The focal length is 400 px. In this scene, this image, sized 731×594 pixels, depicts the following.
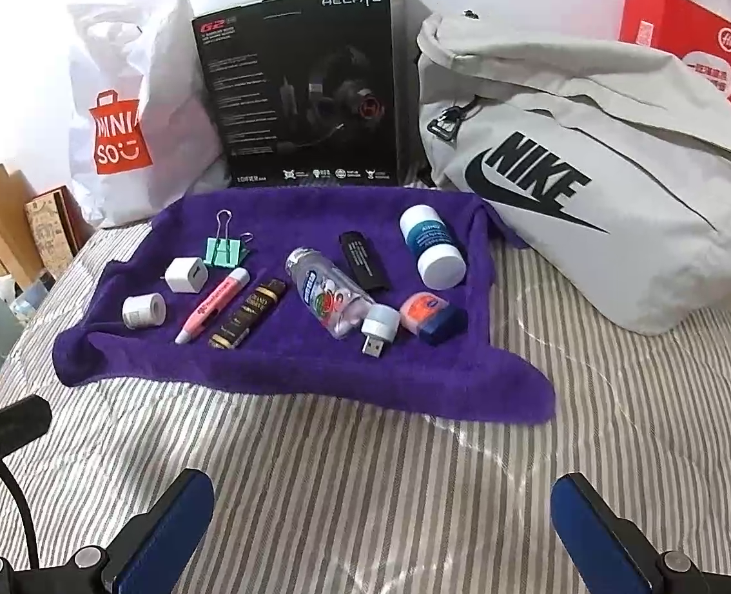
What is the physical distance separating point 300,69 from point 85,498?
0.42 metres

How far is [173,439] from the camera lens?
24.1 cm

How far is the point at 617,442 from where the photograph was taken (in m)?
0.20

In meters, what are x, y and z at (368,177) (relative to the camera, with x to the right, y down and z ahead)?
(0.002, -0.134, 0.432)

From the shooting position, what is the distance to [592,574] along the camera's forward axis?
2.62 inches

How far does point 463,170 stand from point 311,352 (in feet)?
0.70

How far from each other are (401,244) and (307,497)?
0.737 ft

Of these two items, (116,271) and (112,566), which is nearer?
(112,566)

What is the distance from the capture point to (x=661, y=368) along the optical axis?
0.789 ft

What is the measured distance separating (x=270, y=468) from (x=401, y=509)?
0.08m

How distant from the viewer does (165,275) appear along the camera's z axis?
0.33 m

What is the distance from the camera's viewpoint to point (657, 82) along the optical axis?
0.21 metres

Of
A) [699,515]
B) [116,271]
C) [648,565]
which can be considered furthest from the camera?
[116,271]

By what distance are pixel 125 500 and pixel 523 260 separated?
37.0 cm

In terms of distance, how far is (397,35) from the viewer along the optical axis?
32.0cm

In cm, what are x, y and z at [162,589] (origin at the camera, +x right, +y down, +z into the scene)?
(-4.9, 6.5, 6.4)

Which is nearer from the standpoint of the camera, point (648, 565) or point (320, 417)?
point (648, 565)

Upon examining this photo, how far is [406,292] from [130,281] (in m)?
0.26

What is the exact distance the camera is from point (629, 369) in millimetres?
244

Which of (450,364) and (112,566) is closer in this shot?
(112,566)

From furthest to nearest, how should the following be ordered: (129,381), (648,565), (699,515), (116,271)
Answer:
(116,271) → (129,381) → (699,515) → (648,565)

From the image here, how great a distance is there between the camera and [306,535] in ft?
0.62

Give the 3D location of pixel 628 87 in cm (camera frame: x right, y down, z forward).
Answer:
(19.6, -17.2, 22.6)
